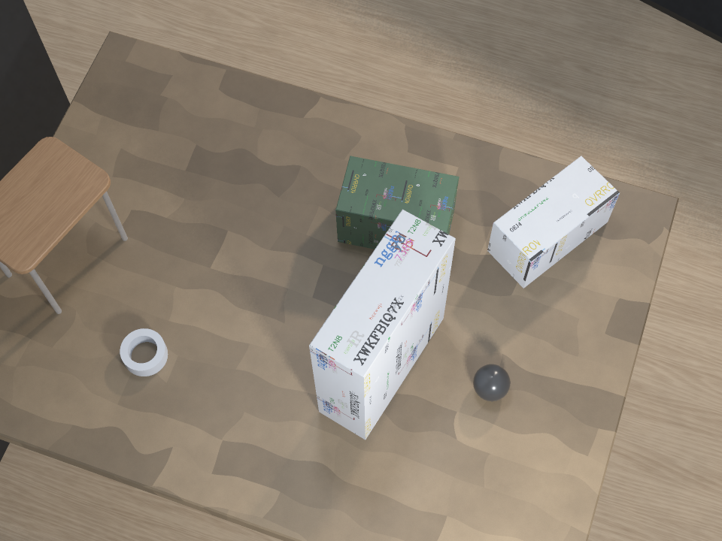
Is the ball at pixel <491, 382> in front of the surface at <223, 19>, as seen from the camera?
Yes.

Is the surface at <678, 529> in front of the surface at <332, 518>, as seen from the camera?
No.

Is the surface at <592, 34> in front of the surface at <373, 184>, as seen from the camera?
No.

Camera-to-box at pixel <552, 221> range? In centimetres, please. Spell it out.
One hundred twenty-two centimetres.

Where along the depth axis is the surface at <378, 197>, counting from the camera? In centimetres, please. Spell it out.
One hundred twenty-two centimetres.

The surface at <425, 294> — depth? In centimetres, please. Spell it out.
One hundred seven centimetres.

